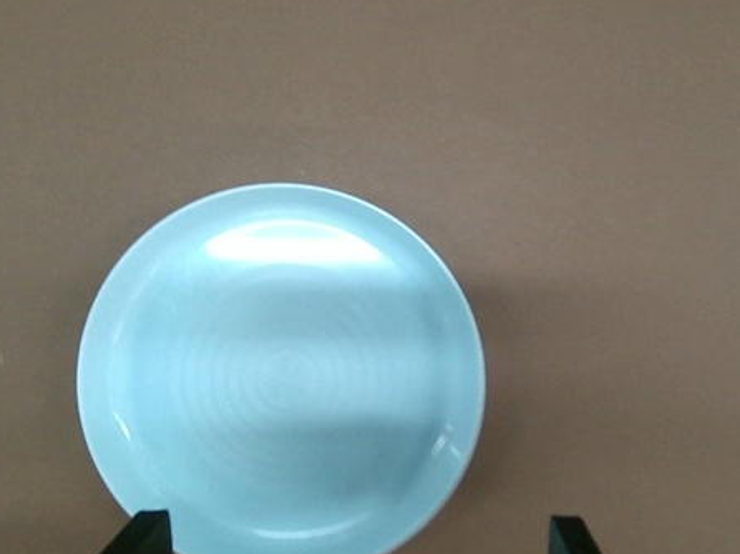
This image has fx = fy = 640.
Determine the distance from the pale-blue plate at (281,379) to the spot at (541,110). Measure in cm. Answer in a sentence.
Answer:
It comes to 18.1 cm.
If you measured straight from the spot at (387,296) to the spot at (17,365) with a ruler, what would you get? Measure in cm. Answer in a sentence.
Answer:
I'd say 17.8 cm.
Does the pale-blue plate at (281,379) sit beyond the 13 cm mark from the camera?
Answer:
yes
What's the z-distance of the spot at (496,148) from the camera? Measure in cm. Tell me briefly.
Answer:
31.1 cm.
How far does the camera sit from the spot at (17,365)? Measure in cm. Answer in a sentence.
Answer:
The camera is 31.1 cm from the spot at (17,365).
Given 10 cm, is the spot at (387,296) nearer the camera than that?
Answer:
no
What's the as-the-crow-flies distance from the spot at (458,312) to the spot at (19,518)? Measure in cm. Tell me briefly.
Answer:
23.4 cm
